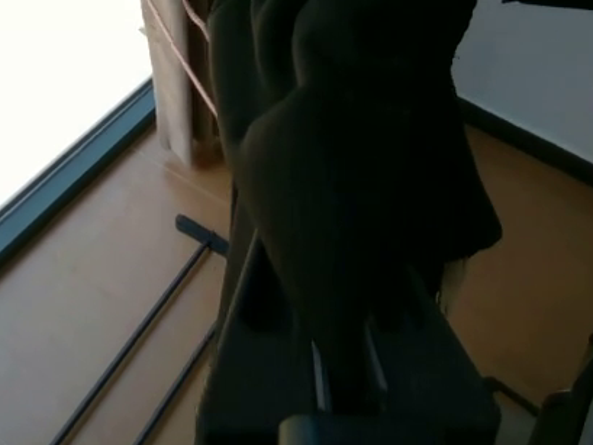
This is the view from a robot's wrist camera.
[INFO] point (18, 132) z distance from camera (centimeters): 120.4
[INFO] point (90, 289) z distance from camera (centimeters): 116.1
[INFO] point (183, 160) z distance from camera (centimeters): 140.8
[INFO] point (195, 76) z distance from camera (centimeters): 117.9
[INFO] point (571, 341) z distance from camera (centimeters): 124.0
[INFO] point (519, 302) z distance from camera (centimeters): 129.5
